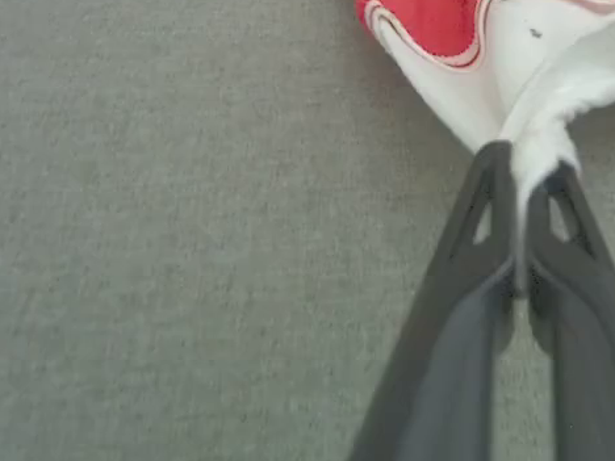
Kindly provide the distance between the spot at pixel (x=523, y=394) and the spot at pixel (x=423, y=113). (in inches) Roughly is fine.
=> The distance is about 4 inches.
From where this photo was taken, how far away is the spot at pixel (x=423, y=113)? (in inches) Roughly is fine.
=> The camera is 8 inches from the spot at pixel (x=423, y=113).
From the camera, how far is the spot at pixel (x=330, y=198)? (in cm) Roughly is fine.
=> 19 centimetres.
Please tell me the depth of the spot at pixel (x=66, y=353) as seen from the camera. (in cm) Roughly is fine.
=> I'd say 17 centimetres.
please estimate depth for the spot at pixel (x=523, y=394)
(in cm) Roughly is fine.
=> Roughly 15 centimetres.
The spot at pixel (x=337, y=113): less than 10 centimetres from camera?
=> no
